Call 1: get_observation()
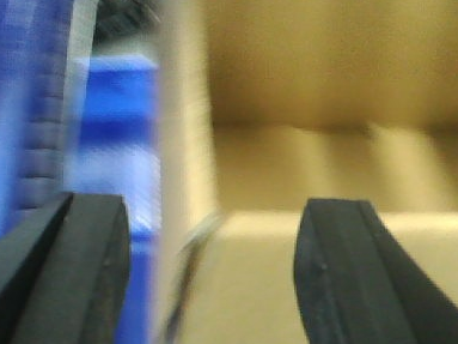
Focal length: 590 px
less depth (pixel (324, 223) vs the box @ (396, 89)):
pixel (324, 223)
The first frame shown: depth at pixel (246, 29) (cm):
45.9
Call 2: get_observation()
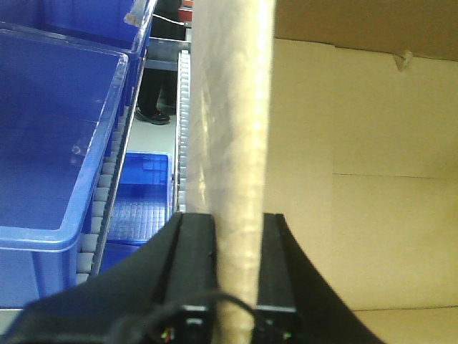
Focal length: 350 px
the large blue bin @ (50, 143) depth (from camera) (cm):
70.4
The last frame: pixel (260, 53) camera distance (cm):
8.3
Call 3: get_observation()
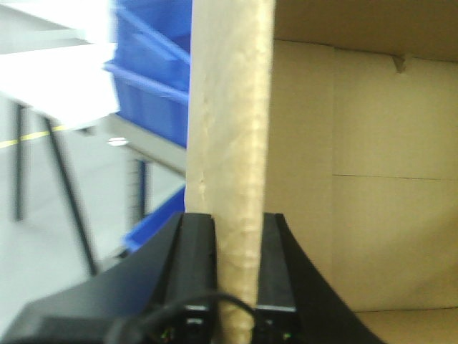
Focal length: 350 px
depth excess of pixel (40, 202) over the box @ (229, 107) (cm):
190.3
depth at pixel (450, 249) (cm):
35.7
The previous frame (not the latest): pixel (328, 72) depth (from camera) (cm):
34.1
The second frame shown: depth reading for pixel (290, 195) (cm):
32.8
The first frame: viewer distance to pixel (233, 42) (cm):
46.6
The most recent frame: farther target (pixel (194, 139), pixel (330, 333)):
pixel (194, 139)
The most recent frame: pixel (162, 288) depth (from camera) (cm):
7.4
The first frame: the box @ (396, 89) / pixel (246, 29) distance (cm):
14.7
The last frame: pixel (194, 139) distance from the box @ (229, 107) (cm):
7.8
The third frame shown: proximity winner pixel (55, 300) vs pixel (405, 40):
pixel (55, 300)
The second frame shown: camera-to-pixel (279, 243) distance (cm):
9.6
